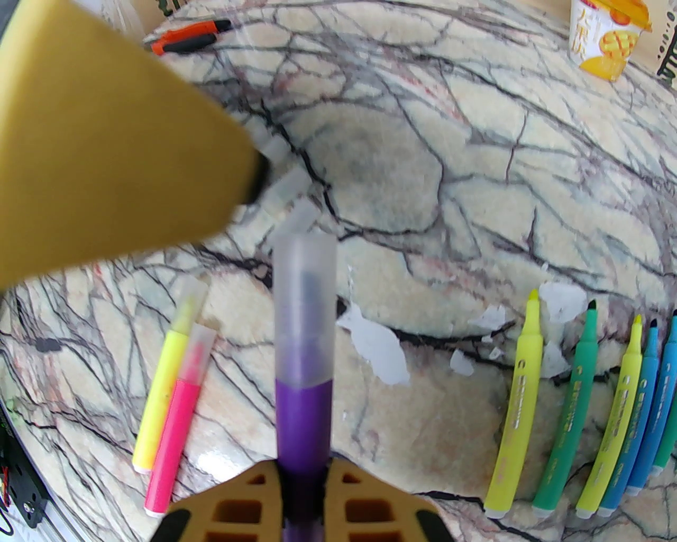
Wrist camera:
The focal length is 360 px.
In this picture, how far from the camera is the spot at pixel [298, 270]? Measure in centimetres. Looks like 8.0 centimetres.
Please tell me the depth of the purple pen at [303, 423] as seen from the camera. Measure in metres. About 0.080 metres.
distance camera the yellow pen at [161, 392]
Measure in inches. Somewhere near 7.6 inches.
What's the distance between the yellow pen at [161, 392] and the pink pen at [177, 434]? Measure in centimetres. About 2.7 centimetres, straight-line.
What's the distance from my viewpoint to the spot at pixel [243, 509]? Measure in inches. About 2.5 inches from the camera.
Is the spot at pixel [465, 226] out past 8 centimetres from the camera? yes
